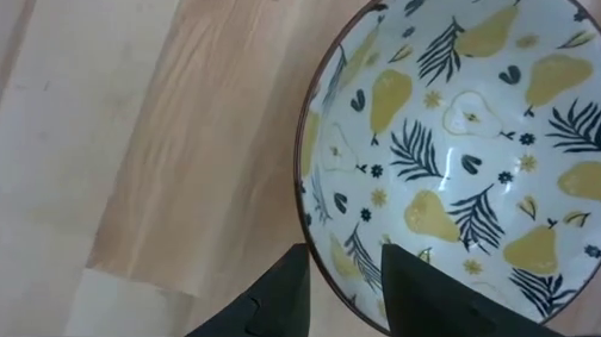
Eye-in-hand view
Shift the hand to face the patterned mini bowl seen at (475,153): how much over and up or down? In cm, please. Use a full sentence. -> Lining up the fingers on the patterned mini bowl seen at (475,153) means moving them 5.6 centimetres right and 1.5 centimetres up.
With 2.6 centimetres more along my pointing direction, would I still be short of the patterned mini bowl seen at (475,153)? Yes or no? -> yes
